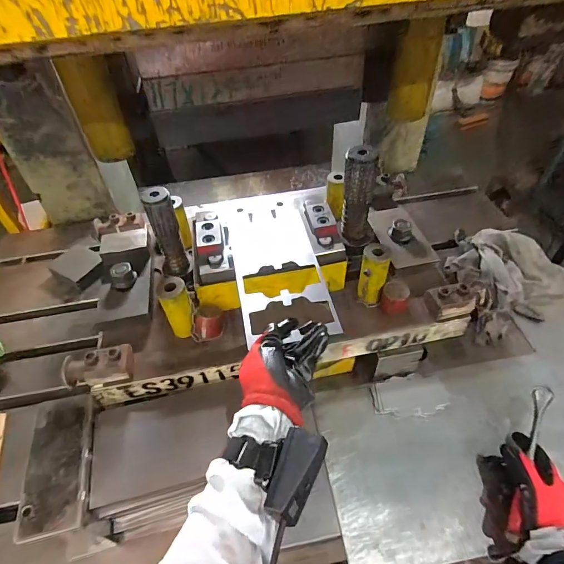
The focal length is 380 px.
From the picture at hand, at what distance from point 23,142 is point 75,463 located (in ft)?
2.365

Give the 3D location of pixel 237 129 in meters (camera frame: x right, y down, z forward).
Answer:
(-0.252, -0.861, 2.144)

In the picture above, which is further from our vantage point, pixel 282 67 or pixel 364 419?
pixel 364 419

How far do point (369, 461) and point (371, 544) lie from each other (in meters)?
0.104

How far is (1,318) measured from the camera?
780 millimetres

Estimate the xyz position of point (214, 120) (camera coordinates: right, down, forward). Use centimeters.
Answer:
(-37.0, -88.5, 208.2)

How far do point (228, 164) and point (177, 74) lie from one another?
73.82 inches

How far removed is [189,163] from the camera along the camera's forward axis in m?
2.149

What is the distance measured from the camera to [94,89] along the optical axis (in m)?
0.321

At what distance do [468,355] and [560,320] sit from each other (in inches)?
8.02

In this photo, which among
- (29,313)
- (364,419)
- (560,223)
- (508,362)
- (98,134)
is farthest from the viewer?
(560,223)

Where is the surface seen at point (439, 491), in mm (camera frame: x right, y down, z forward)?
(227, 302, 547)

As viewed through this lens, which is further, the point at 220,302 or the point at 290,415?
the point at 220,302

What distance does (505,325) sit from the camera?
72.3cm

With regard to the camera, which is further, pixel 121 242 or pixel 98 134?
pixel 121 242

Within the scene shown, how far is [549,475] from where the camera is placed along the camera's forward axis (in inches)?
19.40

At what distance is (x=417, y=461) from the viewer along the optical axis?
0.573 metres

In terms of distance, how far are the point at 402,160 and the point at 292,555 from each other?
4.010 feet

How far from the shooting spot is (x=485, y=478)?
557mm

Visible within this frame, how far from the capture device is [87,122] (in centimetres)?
32.9

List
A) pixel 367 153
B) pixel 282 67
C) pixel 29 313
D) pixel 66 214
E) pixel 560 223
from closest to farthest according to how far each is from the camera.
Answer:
pixel 282 67 < pixel 367 153 < pixel 29 313 < pixel 66 214 < pixel 560 223

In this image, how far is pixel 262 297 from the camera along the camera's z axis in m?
0.520

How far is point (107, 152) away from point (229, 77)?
0.138m
